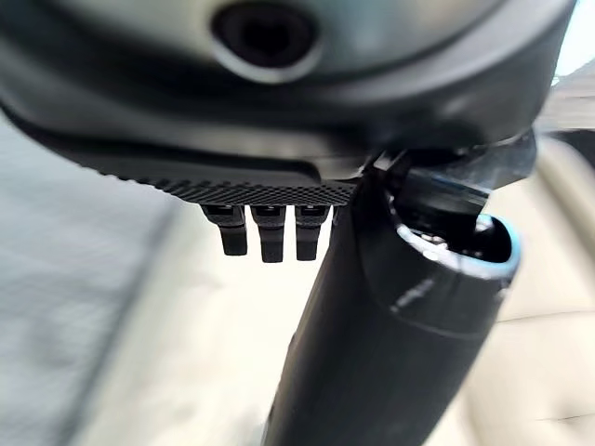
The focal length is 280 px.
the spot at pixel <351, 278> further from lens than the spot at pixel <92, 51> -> Yes.
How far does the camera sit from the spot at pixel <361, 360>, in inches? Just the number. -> 2.9
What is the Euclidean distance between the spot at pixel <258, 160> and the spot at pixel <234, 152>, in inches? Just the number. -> 0.2
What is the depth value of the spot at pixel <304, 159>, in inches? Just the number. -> 2.6
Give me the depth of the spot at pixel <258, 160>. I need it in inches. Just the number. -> 2.6
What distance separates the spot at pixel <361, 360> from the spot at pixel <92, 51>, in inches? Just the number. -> 3.3
